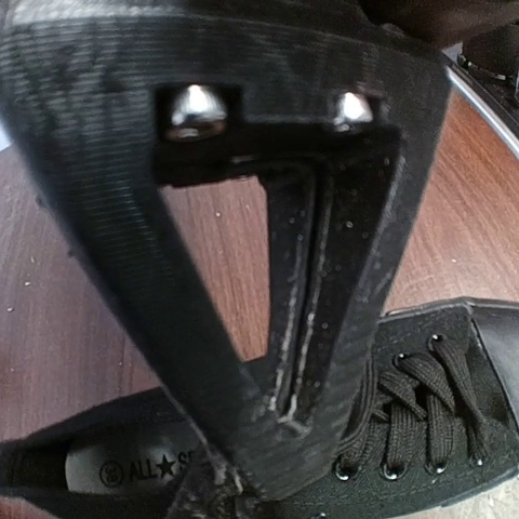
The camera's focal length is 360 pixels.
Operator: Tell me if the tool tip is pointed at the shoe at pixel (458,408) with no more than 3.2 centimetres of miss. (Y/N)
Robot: N
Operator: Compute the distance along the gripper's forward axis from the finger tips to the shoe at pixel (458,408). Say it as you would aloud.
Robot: one centimetre
